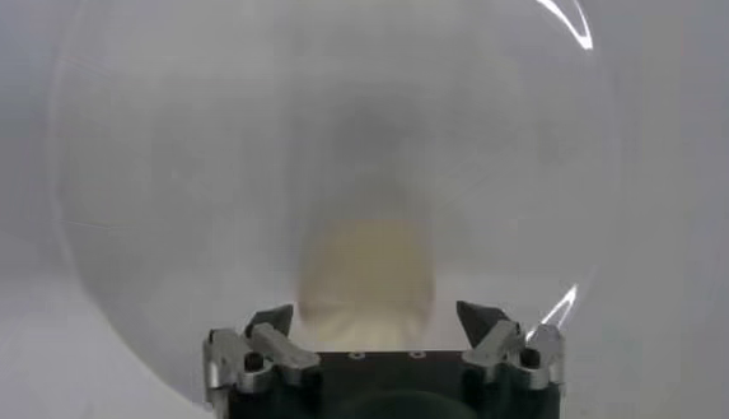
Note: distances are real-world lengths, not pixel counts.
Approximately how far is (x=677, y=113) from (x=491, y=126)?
0.15 metres

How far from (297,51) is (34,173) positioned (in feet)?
0.49

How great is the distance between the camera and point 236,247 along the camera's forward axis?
23.0cm

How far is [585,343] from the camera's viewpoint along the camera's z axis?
11.59 inches

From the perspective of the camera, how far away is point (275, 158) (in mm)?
233

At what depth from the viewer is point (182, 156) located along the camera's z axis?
0.722ft

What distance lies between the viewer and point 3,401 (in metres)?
0.21

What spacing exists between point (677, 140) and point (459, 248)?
18.7cm

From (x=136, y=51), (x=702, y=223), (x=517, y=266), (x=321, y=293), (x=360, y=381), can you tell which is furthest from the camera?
(x=702, y=223)

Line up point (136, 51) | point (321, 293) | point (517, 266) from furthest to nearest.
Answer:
point (517, 266)
point (321, 293)
point (136, 51)

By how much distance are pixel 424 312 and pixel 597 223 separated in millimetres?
134

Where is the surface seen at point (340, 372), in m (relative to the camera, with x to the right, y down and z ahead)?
(-0.009, 0.060, 0.152)

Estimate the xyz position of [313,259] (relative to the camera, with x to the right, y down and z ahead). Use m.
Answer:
(-0.029, 0.029, 0.241)

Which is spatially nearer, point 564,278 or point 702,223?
point 564,278

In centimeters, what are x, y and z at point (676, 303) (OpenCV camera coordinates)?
(23.5, 7.1, 31.5)

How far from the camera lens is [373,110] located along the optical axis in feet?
0.80

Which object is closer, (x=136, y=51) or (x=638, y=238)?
(x=136, y=51)

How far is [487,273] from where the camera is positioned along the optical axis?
0.876ft

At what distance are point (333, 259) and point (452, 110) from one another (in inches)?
4.51

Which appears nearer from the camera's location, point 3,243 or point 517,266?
point 3,243

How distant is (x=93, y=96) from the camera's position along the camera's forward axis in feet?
0.66

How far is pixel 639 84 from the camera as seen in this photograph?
29.3 centimetres

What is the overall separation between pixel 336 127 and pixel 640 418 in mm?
313
